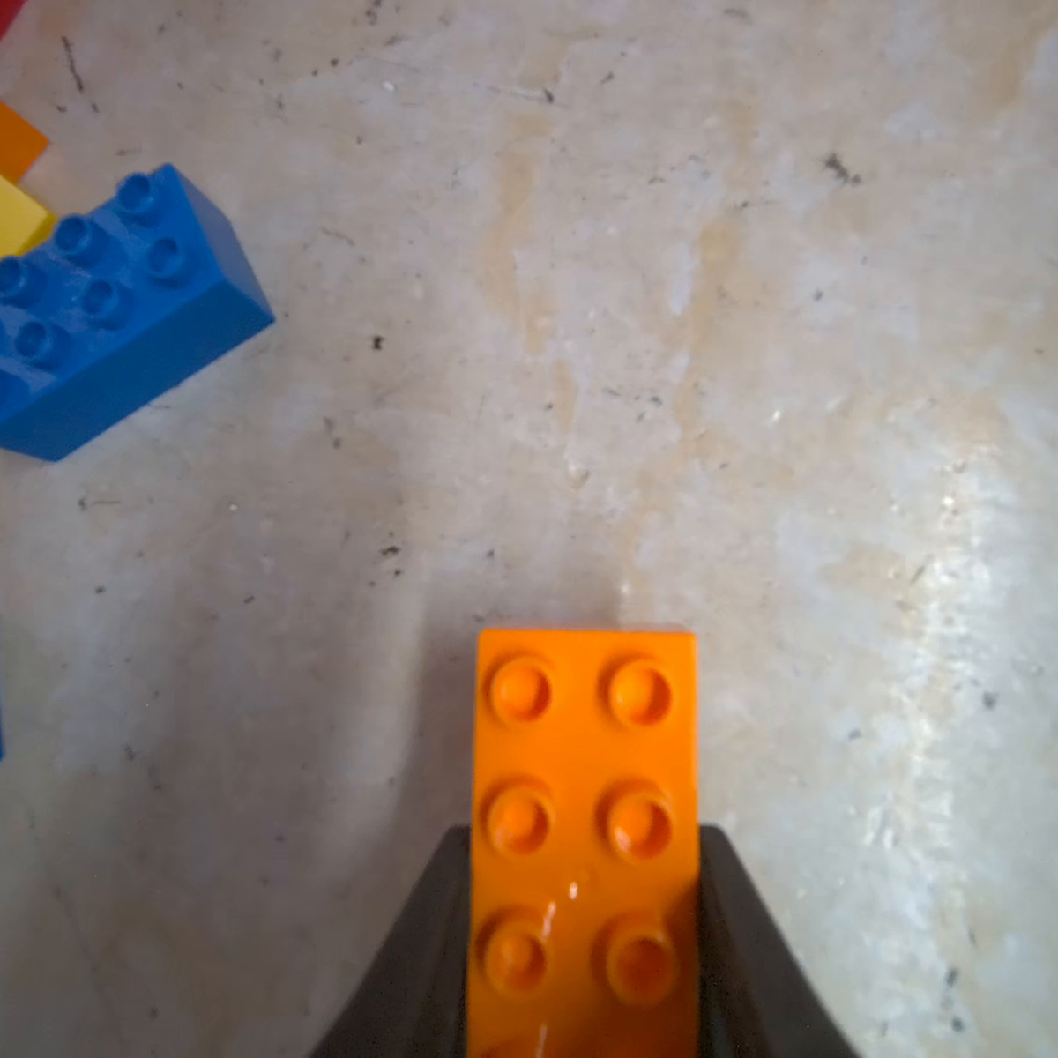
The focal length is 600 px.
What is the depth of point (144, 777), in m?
0.131
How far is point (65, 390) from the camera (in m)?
0.129
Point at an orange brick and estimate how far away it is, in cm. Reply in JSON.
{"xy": [584, 828], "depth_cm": 8.1}
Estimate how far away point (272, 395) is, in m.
0.141
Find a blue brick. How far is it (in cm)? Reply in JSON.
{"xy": [91, 321], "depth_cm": 12.4}
